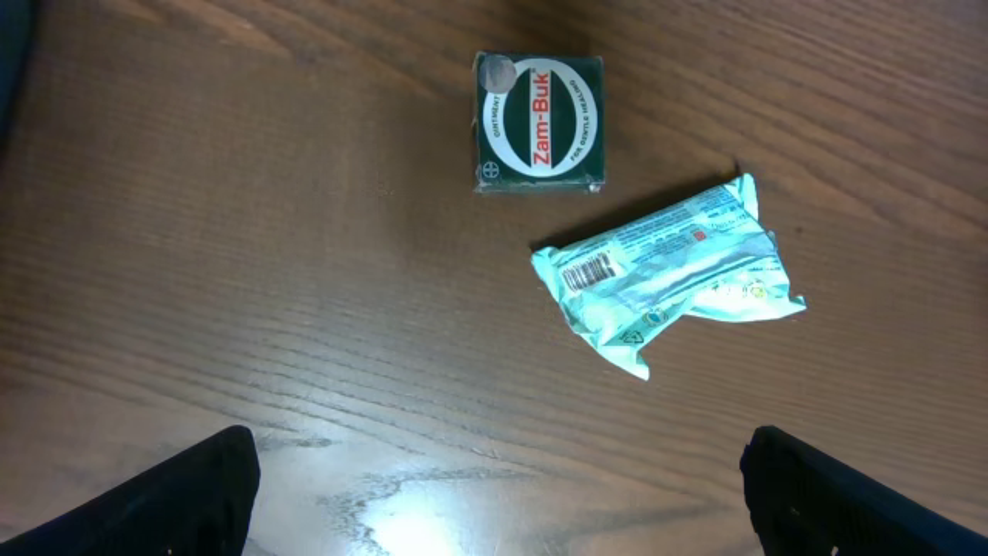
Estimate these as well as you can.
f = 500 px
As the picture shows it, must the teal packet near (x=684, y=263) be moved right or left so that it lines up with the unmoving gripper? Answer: left
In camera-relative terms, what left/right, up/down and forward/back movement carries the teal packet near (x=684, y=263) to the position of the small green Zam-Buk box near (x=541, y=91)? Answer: left 2.7 inches, up 3.2 inches and back 0.1 inches
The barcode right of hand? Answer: yep
